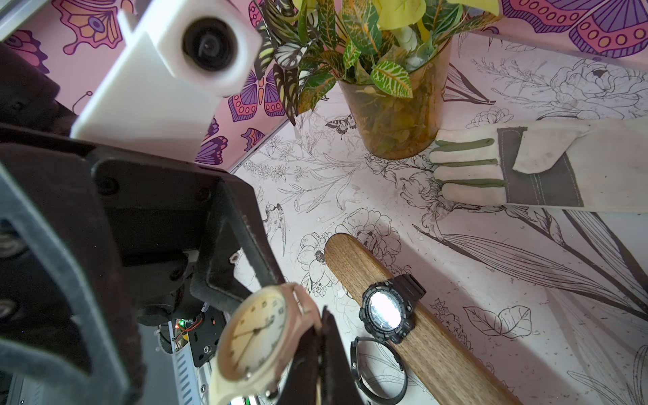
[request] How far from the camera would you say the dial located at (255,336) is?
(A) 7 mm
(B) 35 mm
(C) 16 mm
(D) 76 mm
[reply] D
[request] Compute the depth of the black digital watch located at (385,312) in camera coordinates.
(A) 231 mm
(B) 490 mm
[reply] A
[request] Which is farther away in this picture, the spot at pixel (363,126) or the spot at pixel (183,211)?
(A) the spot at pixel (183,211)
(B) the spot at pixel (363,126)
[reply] B
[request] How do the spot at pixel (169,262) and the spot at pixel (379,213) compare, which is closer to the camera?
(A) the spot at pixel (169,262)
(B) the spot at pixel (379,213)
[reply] A
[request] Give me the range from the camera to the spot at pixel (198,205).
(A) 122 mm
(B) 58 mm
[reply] A
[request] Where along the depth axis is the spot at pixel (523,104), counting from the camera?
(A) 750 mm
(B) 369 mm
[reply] B
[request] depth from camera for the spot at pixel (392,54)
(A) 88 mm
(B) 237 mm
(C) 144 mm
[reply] B
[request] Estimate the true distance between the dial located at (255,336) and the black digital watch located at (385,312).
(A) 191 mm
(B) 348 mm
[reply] A
